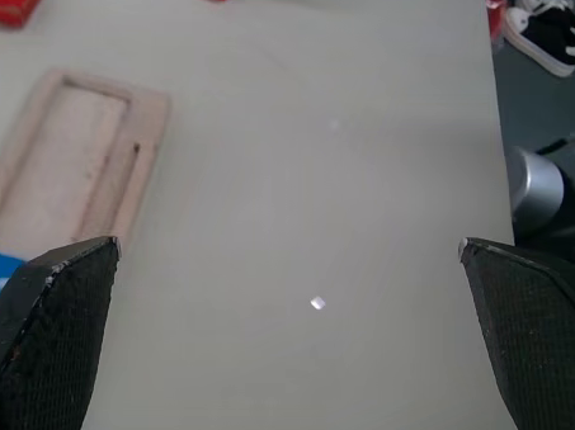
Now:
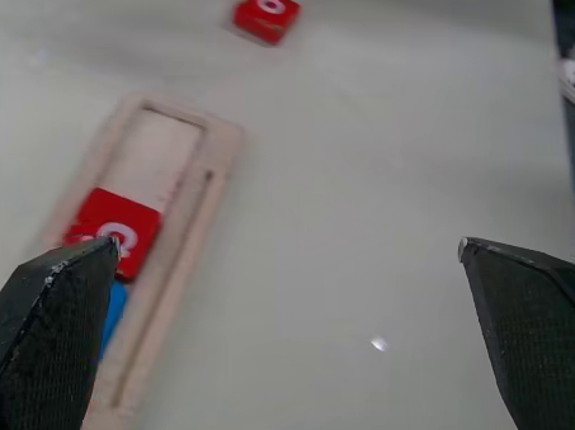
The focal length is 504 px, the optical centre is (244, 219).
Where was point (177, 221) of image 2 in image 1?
[105, 197]
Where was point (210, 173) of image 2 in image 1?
[137, 145]
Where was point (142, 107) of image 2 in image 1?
[63, 83]
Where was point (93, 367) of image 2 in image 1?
on the gripper
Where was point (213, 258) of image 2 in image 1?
[145, 232]
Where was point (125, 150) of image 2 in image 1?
[47, 129]
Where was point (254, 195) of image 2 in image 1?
[184, 166]
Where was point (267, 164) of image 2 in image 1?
[196, 133]
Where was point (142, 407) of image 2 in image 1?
hidden
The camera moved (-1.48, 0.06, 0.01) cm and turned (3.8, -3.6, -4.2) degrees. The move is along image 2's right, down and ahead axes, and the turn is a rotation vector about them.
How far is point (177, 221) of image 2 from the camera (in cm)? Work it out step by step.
Same point in image 1: (105, 197)
Lens distortion: small
With the camera's turn undone = (105, 197) rotated by (-3.8, 3.6, 4.2) degrees = (139, 222)
Disparity in x = 139 - 177 = -38 px
Pixels from centre = 139 - 244 = -105 px
Depth = (focal length · move right - pixels from centre · move ahead) / disparity = (504 · (-1.48) - (-105) · 0.01) / (-38) = (-745.92 - (-1.05)) / (-38) = -744.87 / (-38) = 19.6 cm
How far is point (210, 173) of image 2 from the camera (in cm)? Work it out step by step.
Same point in image 1: (137, 145)
Lens distortion: small
With the camera's turn undone = (137, 145) rotated by (-3.8, 3.6, 4.2) degrees = (175, 173)
Disparity in x = 175 - 210 = -35 px
Pixels from centre = 175 - 244 = -69 px
Depth = (focal length · move right - pixels from centre · move ahead) / disparity = (504 · (-1.48) - (-69) · 0.01) / (-35) = (-745.92 - (-0.69)) / (-35) = -745.23 / (-35) = 21.3 cm
